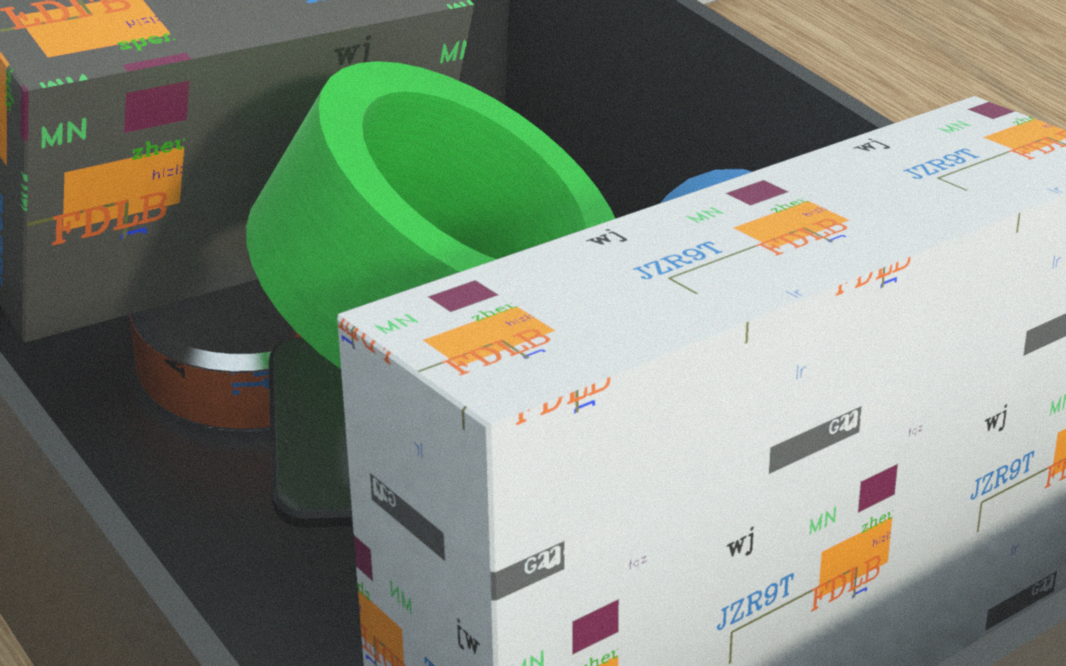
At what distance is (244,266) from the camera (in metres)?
0.607

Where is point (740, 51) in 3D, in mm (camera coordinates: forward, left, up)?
(634, -74, 100)

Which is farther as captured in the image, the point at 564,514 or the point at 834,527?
the point at 834,527

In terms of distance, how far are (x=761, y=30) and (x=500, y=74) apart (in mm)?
185

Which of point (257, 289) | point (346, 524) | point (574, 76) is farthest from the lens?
point (574, 76)

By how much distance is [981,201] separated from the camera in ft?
1.468

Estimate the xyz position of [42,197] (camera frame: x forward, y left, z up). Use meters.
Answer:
(0.535, 0.147, 0.041)

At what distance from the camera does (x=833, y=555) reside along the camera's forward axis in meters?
0.451

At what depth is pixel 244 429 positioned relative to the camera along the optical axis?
2.056 ft

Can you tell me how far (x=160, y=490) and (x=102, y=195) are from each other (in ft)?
0.368

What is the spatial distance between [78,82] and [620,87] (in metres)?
0.252

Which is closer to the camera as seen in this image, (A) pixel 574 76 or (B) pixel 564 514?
(B) pixel 564 514

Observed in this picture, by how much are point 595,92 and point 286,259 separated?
0.245 meters

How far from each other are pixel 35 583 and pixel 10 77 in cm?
14.5

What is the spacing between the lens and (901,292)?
425mm

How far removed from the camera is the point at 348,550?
588mm

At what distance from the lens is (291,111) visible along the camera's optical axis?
572mm

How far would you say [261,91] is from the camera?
0.559 meters

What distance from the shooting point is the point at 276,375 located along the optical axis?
0.552 m

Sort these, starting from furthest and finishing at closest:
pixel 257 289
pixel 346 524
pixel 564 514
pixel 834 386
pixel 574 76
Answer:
1. pixel 574 76
2. pixel 257 289
3. pixel 346 524
4. pixel 834 386
5. pixel 564 514

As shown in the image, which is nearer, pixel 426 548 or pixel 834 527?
pixel 426 548

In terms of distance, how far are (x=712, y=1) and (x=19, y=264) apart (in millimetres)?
460

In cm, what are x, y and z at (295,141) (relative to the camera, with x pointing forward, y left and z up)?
(51.6, 6.9, 5.5)
